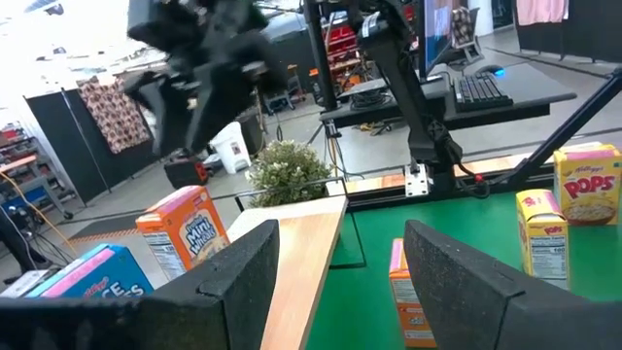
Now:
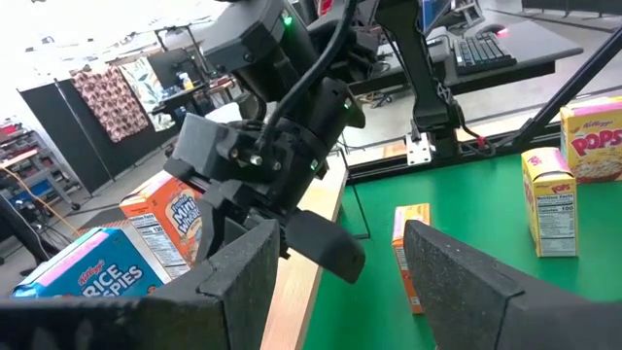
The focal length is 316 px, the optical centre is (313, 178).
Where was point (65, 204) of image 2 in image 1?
[58, 212]
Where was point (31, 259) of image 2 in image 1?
[16, 267]
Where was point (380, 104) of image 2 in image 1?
[380, 132]
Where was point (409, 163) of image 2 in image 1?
[407, 195]
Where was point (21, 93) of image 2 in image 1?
[27, 100]
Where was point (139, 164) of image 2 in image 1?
[136, 177]
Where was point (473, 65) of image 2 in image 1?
[472, 103]
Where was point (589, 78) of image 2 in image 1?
[581, 125]
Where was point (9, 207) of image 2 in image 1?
[1, 212]
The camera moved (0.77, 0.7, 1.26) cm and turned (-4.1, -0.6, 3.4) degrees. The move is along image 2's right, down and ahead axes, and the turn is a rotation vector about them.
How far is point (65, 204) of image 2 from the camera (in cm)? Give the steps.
In image 1: (58, 212)
Lens distortion: small
With the camera's turn undone = (58, 212) rotated by (4.1, 0.6, -3.4) degrees = (67, 204)
Disparity in x = 67 − 65 = 2 px, too small to triangulate
Estimated depth ≈ 399.7 cm
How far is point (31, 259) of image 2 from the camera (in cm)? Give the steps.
In image 1: (16, 267)
Lens distortion: small
With the camera's turn undone = (16, 267) rotated by (4.1, 0.6, -3.4) degrees = (33, 259)
Disparity in x = 33 − 31 = 2 px, too small to triangulate
Estimated depth ≈ 309.1 cm
